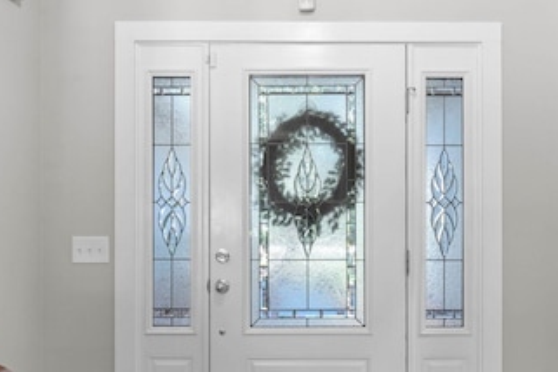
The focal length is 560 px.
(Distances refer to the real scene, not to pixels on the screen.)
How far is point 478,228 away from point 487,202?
131mm

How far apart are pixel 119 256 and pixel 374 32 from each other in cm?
161

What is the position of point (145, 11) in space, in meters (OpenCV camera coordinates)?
(-0.63, -0.83, 2.76)

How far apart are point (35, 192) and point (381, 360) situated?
182cm

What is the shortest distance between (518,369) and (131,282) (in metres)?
1.89

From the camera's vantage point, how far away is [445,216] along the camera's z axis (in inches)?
104

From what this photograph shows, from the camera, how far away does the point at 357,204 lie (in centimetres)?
268

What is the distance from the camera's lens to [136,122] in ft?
8.91

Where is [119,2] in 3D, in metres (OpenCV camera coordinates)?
(-0.76, -0.87, 2.76)

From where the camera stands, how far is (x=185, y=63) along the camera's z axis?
2736 millimetres

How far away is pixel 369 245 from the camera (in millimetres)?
2641

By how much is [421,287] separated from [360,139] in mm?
770

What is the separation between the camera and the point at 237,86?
2.72 metres

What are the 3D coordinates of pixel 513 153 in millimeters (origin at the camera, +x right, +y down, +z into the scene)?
(1125, -152, 2616)

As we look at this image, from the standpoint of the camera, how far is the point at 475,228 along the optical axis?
2.61 meters

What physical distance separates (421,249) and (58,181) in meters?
1.76

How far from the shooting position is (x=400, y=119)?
8.75 feet

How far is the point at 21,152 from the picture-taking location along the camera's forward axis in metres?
2.56
